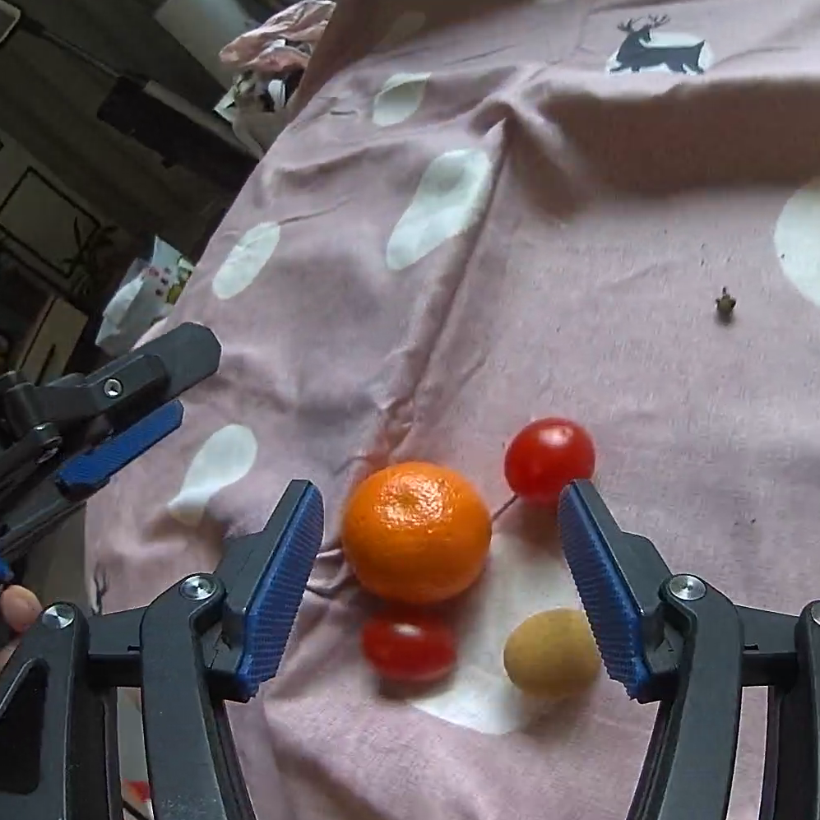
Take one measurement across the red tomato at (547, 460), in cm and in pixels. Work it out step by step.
Actual span ~ 2.9 cm
Edges: (511, 490), (585, 429)
Apparent span = sqrt((585 - 511)**2 + (490 - 429)**2) = 96 px
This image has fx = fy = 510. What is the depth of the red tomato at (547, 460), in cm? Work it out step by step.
Depth = focal length * actual span / apparent span = 510 * 2.9 / 96 = 15.4 cm
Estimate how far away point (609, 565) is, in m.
0.085
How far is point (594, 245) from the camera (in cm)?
20.1
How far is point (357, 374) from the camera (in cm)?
19.8
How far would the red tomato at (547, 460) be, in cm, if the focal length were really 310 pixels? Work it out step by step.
Depth = focal length * actual span / apparent span = 310 * 2.9 / 96 = 9.4 cm
